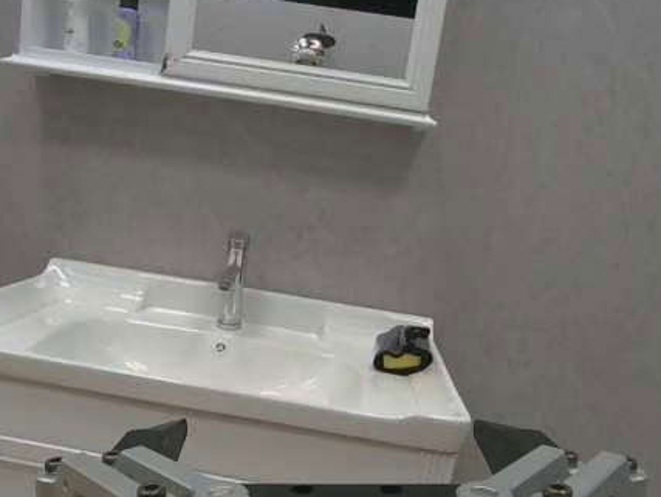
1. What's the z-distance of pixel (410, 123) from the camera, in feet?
3.6ft.
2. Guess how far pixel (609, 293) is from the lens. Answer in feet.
4.0ft.
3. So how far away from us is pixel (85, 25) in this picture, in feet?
3.7ft.
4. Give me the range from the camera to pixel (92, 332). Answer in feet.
3.6ft.
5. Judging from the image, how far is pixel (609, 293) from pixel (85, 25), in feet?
3.7ft.
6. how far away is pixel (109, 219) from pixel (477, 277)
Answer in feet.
2.5ft.
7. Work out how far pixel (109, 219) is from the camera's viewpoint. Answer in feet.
4.1ft.
